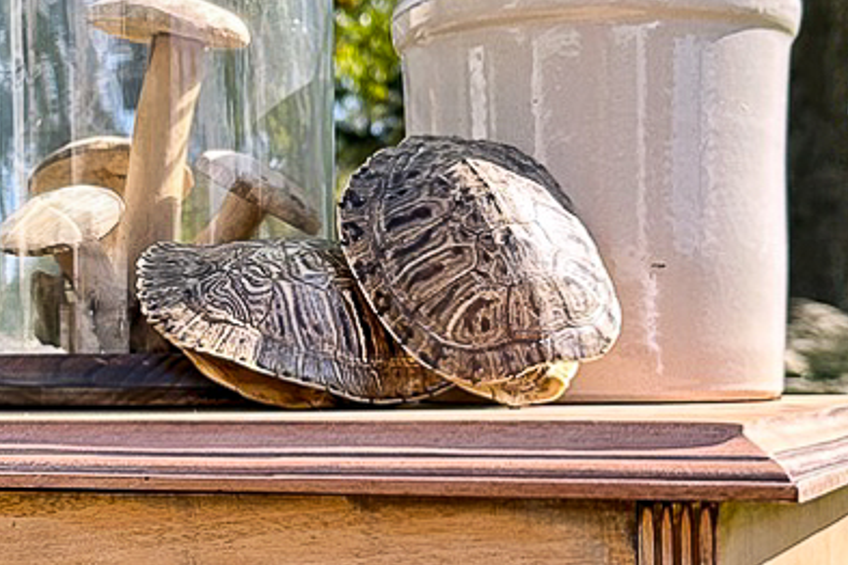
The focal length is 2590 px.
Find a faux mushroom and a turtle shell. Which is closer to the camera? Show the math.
Faux mushroom: at (162, 102), depth ≈ 109.9 cm
Turtle shell: at (277, 320), depth ≈ 96.2 cm
Compare the depths: 96.2 < 109.9
Answer: turtle shell
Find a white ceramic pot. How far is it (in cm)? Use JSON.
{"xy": [637, 147], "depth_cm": 102.9}
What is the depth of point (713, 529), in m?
0.86
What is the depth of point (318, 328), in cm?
97.1
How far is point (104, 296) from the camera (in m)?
1.10
